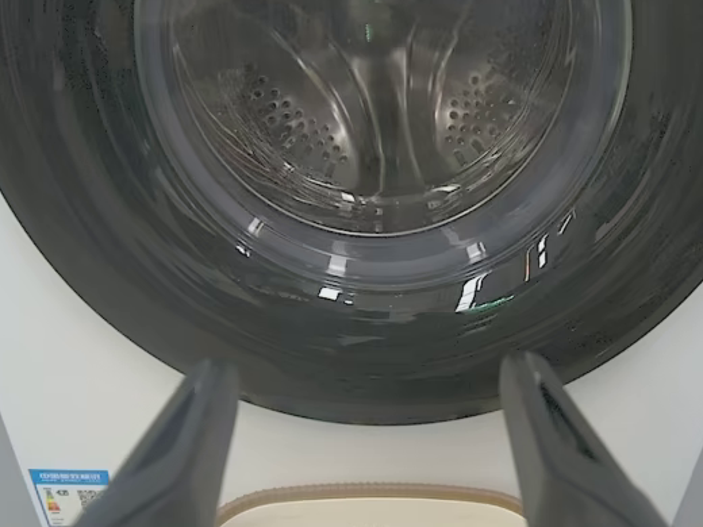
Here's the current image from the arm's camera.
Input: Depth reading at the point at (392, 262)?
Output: 494 mm.
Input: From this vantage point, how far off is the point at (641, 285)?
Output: 424 mm.
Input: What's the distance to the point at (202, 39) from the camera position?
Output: 417 mm.
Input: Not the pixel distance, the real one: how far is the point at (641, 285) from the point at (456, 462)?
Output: 230 mm.
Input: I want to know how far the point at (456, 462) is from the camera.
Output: 562 mm.
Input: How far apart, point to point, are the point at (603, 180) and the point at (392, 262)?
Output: 161 mm.
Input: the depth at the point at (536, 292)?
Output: 441 mm.
